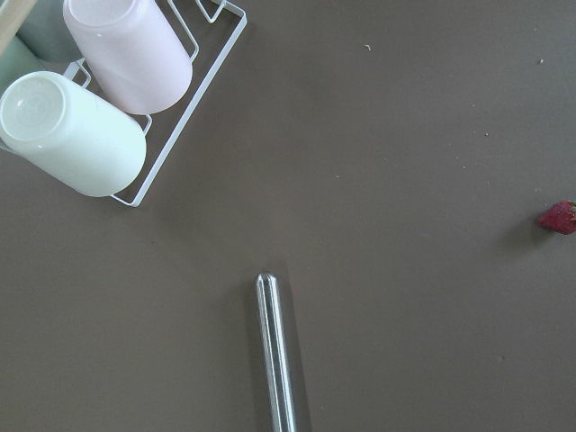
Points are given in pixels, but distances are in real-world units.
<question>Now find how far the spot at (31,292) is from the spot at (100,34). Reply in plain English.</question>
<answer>From the spot at (100,34) to the spot at (31,292) it is 10.9 inches.</answer>
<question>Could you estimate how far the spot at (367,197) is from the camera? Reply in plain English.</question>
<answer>From the viewpoint of this photo, the spot at (367,197) is 16.5 inches away.</answer>
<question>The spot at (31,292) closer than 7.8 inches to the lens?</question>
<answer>No</answer>
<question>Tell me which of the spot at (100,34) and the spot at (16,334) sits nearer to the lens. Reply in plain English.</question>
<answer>When the spot at (100,34) and the spot at (16,334) are compared by distance to the camera, the closer is the spot at (100,34).</answer>
